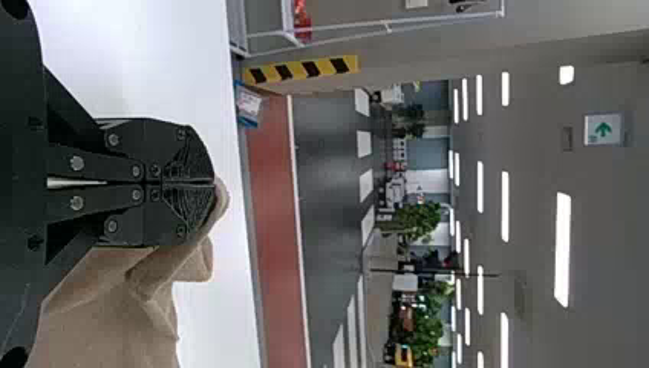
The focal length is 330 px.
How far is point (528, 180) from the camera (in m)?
4.717
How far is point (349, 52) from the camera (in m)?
2.036
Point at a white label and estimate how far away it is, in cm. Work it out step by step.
Pixel: (602, 129)
Edges: (603, 115), (603, 144)
Span in pixels = 144 − 115 = 29 px
Physical span ≈ 22.0 cm
Depth = focal length × physical span ÷ span in pixels = 330 × 22.0 ÷ 29 = 250.3 cm
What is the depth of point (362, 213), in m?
6.853
